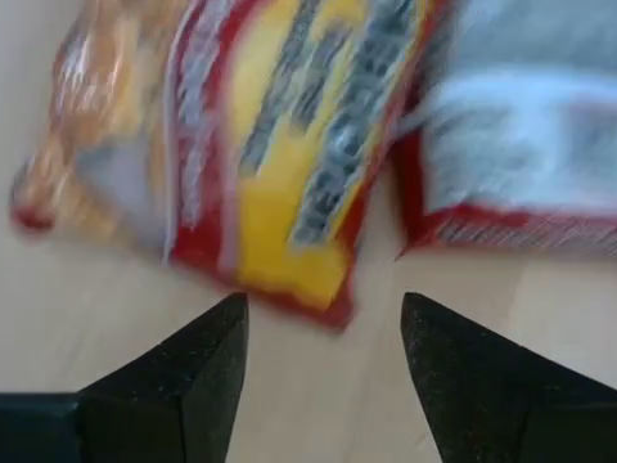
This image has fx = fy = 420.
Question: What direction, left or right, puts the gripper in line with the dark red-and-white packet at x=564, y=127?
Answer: right

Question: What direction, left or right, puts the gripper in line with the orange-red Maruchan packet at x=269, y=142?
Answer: left

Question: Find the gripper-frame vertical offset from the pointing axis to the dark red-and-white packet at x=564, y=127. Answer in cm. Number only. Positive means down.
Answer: -4.1

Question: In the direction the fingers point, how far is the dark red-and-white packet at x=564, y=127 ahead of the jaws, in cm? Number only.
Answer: 5.1

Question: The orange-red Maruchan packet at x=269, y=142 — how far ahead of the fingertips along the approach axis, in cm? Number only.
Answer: 2.8

